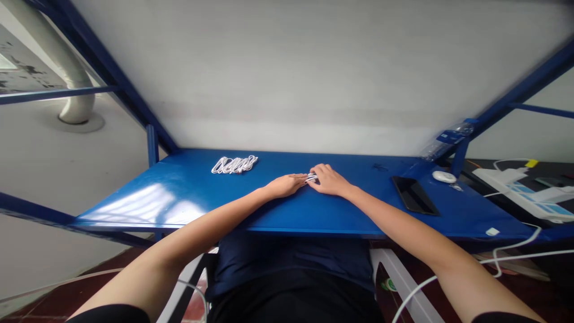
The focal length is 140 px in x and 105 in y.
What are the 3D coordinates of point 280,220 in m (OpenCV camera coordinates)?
(-0.029, 0.196, 0.358)

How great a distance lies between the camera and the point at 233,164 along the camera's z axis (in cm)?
52.7

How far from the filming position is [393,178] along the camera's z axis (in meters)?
0.508

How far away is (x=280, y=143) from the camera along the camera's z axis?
0.567 m

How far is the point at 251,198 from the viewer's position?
343 mm

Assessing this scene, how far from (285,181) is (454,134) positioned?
661 mm

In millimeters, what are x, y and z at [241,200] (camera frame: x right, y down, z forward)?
(-117, 123, 339)

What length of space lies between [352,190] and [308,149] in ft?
0.885

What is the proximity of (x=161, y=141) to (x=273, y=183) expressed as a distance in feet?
1.749

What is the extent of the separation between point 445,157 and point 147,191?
51.06 inches

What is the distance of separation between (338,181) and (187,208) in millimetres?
898

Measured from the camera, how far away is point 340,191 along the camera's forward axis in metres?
0.393

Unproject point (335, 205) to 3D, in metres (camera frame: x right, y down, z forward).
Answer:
(0.114, 0.154, 0.376)

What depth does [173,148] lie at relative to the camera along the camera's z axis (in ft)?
2.022

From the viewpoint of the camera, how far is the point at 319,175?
41.5cm

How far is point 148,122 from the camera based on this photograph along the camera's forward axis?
52.4 centimetres

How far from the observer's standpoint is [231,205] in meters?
0.325
